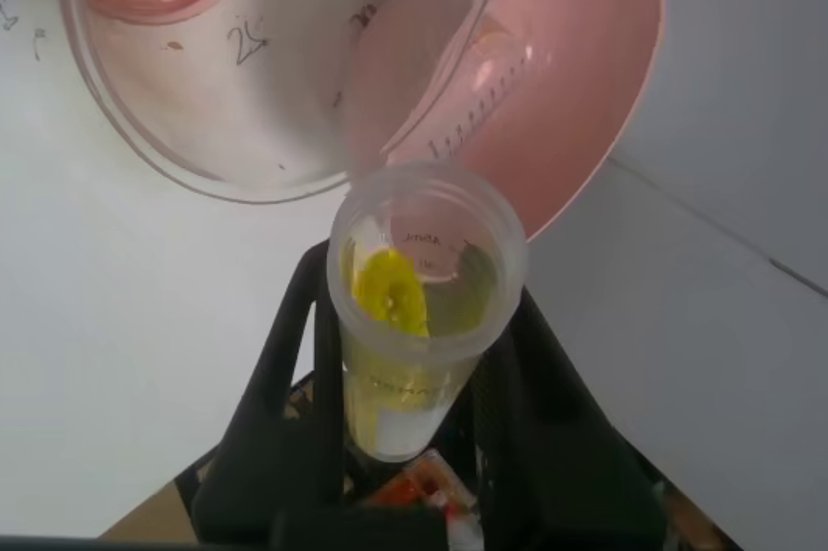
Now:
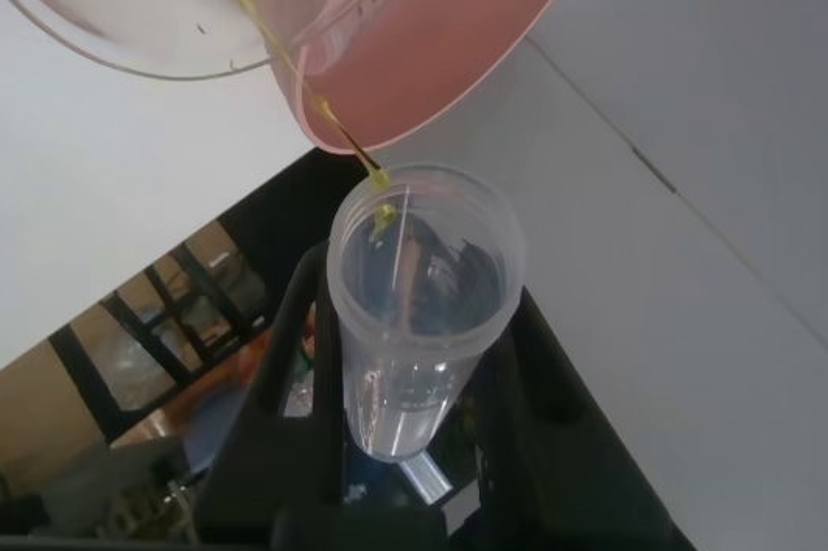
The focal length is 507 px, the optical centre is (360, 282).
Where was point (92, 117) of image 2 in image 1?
[218, 269]
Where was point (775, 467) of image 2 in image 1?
out of view
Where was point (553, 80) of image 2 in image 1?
[656, 200]
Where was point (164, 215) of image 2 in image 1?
hidden
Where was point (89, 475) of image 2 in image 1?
out of view
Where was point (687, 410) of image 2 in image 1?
out of view
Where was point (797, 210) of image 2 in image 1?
out of view
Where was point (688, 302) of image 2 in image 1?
out of view
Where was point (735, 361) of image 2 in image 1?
out of view
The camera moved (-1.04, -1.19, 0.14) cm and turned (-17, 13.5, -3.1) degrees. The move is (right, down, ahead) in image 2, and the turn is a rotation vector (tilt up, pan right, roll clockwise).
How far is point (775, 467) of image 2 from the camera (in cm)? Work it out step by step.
In image 1: out of view, so can't triangulate
Depth ≈ 40.2 cm
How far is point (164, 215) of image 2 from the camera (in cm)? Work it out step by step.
In image 1: hidden, so can't triangulate
Depth ≈ 31.8 cm
